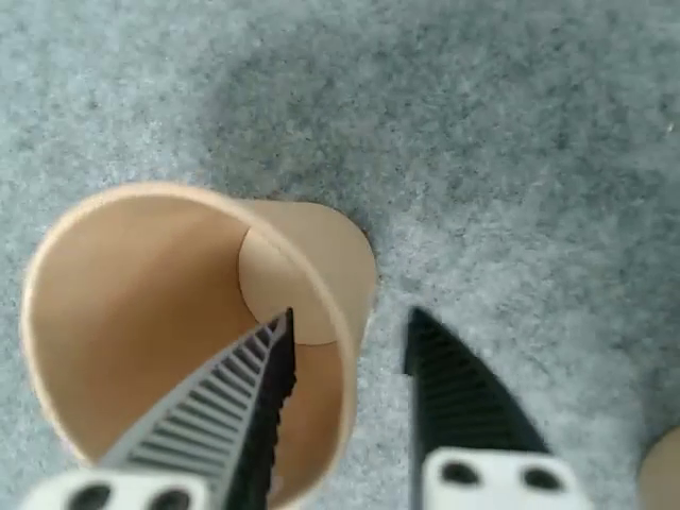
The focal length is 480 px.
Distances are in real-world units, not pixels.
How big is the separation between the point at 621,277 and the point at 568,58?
6.9 centimetres

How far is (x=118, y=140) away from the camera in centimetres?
18.1

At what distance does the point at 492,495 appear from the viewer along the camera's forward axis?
7.0 centimetres

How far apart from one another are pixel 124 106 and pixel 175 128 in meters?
0.022

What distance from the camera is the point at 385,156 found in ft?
0.513

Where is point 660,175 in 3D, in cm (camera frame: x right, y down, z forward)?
(9.7, -2.2, 14.2)

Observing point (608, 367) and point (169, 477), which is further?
point (608, 367)

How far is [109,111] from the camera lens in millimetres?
179

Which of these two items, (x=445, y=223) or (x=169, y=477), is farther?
(x=445, y=223)

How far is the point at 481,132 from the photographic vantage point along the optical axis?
14.7 centimetres

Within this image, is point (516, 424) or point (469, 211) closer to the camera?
point (516, 424)

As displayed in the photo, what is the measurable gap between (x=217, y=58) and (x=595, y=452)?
0.614 feet

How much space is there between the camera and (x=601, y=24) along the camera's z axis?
135mm

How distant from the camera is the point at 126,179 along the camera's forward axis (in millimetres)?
183

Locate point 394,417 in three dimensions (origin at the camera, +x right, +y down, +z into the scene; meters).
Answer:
(0.023, 0.061, 0.179)

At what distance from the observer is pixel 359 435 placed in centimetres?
18.5

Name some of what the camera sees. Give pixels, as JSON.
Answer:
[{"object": "paper cup", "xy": [160, 318]}]

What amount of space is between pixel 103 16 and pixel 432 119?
0.400 feet
